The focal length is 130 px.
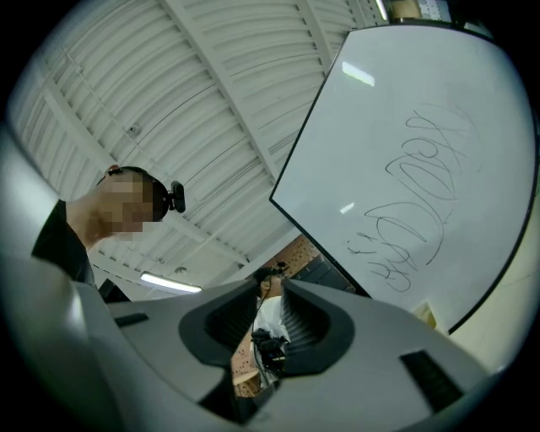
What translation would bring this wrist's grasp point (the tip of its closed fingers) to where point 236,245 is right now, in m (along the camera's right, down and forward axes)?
(-0.684, 0.622, 2.545)

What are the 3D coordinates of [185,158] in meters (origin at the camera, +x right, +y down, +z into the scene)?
(-1.011, -0.688, 1.300)

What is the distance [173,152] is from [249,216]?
158.8 centimetres

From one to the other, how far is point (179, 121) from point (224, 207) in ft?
4.38

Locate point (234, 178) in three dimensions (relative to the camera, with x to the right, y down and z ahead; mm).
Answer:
(-503, -532, 1778)

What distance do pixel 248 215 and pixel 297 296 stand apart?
7.517 ft

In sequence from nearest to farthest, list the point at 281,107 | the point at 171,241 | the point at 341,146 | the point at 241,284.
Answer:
the point at 241,284
the point at 341,146
the point at 281,107
the point at 171,241

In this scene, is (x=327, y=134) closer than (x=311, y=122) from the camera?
Yes

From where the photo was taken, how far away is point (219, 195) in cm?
181.8

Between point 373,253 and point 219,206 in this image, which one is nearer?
point 373,253

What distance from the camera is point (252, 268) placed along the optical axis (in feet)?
9.03

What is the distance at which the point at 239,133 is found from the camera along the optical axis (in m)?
1.45

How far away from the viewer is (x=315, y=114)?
473 mm

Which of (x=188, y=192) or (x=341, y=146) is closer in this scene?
(x=341, y=146)

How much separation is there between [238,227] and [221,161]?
4.125 ft

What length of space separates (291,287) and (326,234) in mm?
381

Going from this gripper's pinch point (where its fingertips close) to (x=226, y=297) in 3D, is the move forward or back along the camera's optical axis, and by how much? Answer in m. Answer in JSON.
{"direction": "back", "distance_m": 0.034}

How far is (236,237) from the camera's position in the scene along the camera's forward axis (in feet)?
8.26

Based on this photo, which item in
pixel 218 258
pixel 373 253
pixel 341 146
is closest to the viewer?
pixel 373 253

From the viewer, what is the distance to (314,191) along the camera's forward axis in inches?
18.76

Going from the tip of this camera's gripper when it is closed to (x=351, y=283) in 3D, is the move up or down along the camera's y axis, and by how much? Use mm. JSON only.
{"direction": "down", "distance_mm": 169}

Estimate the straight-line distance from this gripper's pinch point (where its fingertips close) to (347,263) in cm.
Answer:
37.4

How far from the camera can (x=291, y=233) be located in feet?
9.37

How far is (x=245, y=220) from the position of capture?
2361 millimetres

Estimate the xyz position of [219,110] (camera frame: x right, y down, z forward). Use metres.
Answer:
(-0.568, -1.221, 1.172)

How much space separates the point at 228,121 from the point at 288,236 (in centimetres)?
244.1

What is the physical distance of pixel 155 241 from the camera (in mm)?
1624
